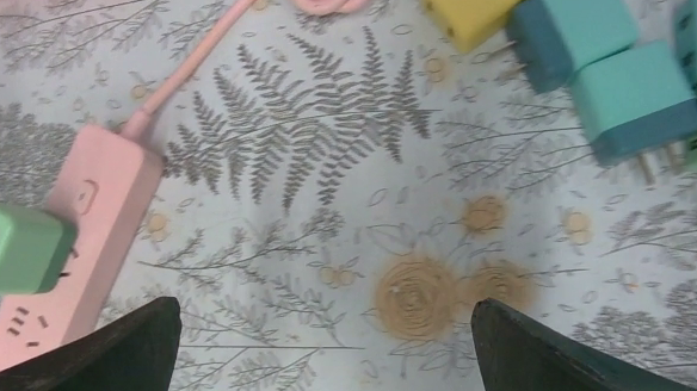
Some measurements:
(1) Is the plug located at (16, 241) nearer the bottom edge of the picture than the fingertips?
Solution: No.
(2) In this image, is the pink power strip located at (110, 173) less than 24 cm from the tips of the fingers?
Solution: yes
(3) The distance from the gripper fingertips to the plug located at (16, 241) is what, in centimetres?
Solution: About 17.1 cm from the plug located at (16, 241).
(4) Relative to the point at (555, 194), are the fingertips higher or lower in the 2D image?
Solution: The fingertips are lower in the 2D image.
